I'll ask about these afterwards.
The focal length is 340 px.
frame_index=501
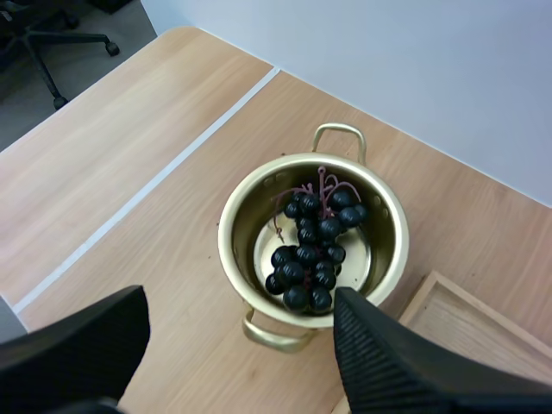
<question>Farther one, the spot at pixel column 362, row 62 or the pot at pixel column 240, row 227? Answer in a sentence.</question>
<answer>The spot at pixel column 362, row 62 is farther.</answer>
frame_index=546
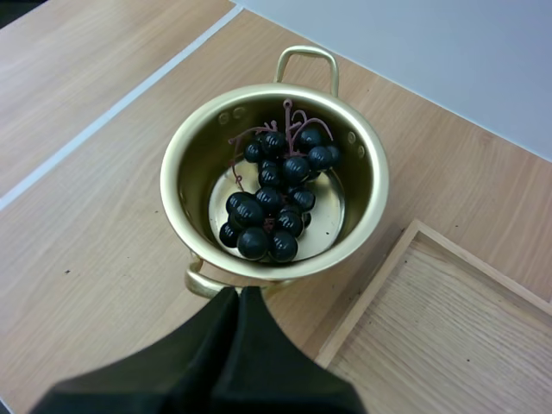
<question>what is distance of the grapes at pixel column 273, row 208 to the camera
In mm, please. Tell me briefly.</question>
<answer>Approximately 248 mm.</answer>
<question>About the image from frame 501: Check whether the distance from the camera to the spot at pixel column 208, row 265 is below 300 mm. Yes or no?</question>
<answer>No</answer>
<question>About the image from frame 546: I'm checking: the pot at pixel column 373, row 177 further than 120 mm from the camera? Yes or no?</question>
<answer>Yes</answer>
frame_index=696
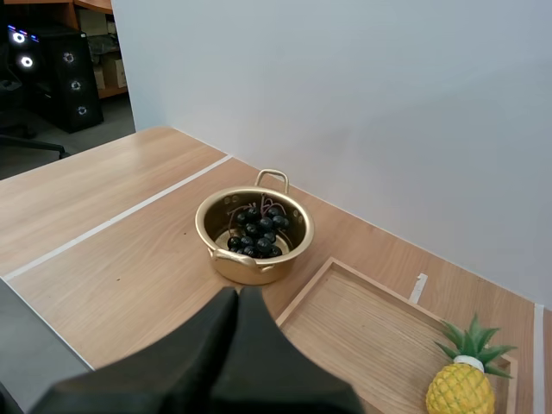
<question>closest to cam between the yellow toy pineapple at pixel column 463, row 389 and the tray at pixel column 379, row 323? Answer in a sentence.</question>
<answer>The yellow toy pineapple is the nearer one.</answer>
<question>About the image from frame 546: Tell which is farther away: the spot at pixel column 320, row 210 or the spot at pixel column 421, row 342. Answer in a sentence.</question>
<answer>My answer is the spot at pixel column 320, row 210.</answer>
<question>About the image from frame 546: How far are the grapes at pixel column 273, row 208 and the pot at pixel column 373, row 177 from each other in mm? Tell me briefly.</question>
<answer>Close to 76 mm.</answer>
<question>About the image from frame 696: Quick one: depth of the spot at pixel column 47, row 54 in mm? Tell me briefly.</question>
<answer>Roughly 1831 mm.</answer>
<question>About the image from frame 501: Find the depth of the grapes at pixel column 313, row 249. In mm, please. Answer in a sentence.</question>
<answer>The grapes at pixel column 313, row 249 sit about 306 mm away.</answer>
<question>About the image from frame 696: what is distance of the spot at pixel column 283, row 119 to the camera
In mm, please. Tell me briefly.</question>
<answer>Looks like 614 mm.</answer>
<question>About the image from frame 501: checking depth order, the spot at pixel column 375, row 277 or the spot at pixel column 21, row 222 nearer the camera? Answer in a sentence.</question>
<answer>The spot at pixel column 375, row 277 is closer.</answer>
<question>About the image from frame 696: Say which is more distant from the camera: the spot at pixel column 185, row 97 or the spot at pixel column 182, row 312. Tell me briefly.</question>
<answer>Farther: the spot at pixel column 185, row 97</answer>
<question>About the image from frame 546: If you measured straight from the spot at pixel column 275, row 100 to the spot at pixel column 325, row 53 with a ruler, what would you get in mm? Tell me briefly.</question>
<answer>Around 54 mm.</answer>
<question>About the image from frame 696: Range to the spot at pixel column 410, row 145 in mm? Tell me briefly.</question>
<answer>Looks like 504 mm.</answer>
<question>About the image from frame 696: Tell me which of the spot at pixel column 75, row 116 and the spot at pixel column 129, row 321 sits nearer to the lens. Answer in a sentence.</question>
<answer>The spot at pixel column 129, row 321 is closer.</answer>
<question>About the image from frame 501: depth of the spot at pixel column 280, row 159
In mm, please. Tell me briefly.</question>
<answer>334 mm or so.</answer>
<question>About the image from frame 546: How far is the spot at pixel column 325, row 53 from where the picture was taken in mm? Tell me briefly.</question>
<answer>266 mm, roughly.</answer>
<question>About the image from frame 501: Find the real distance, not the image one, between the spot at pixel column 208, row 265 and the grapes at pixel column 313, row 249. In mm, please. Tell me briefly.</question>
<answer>Approximately 125 mm.</answer>
